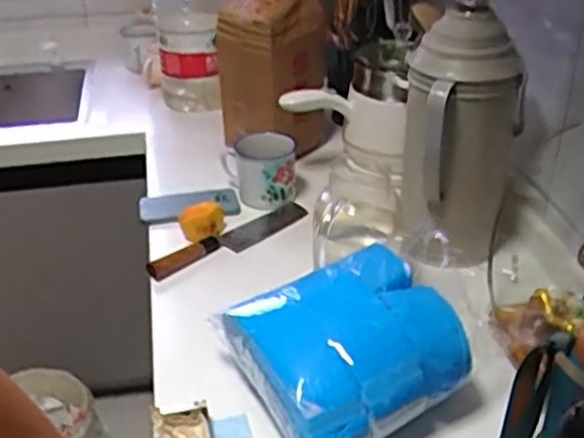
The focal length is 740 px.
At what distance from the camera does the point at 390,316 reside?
31.58 inches

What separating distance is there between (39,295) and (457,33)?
1.276 metres

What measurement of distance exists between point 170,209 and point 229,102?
0.883 ft

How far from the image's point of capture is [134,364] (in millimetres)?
1830

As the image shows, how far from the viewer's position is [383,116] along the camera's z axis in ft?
4.151

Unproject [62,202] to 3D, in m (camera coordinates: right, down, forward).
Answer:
(-0.508, -0.036, 1.633)

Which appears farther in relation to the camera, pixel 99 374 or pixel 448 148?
pixel 99 374

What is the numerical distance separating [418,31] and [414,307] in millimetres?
723

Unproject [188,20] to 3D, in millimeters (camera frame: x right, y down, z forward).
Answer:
(-211, -405, 1516)

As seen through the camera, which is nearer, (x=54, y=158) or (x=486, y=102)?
(x=486, y=102)

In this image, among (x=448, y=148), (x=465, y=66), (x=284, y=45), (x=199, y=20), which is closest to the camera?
(x=465, y=66)

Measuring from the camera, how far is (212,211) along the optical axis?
1.190 metres

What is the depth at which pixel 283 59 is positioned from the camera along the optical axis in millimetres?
1321

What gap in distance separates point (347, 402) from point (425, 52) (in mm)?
523

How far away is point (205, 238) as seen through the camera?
3.717ft

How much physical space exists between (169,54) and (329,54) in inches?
12.93

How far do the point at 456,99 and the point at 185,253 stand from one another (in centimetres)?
45.5

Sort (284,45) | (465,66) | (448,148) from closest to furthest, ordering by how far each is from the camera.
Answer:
1. (465,66)
2. (448,148)
3. (284,45)

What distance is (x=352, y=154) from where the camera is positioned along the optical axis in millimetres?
1310

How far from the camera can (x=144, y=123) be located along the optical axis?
164.1cm

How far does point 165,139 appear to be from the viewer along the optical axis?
1.580m

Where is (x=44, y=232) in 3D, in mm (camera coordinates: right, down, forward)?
(-577, 32, 1718)
